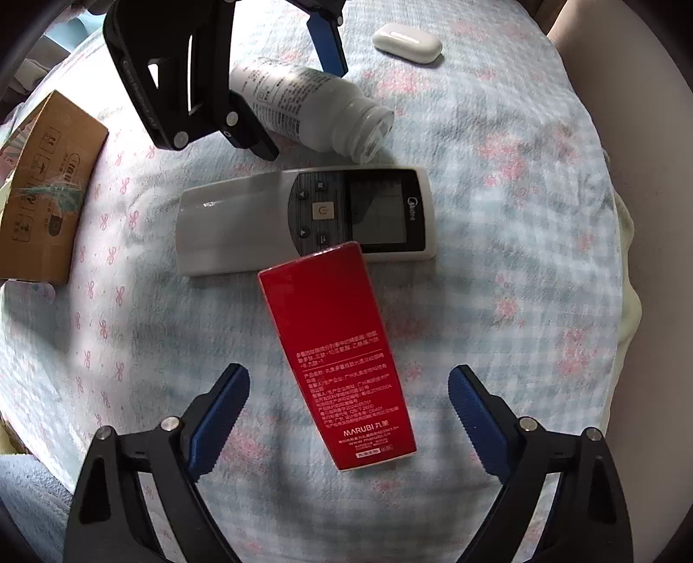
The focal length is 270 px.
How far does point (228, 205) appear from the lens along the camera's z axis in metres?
0.134

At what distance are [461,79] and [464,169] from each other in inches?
3.66

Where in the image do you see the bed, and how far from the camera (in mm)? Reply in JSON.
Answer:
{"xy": [520, 182], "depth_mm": 136}

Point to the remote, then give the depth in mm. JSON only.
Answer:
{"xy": [303, 221], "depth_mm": 132}

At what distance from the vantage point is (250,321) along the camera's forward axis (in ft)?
0.435

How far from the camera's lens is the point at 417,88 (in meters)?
0.140

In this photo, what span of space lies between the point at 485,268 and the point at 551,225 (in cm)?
6.7

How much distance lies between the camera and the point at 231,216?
0.439 feet

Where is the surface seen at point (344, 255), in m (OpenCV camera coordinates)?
(-0.001, -0.014, 0.095)

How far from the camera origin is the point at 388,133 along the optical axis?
0.442 ft

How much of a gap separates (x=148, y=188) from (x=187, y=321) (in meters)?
0.102

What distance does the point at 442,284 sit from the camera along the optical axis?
0.435 ft

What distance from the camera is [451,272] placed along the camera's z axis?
133mm

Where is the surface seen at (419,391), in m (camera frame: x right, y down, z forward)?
(0.038, 0.051, 0.130)

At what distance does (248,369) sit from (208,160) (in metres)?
0.131

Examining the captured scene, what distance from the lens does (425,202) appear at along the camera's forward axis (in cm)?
13.3
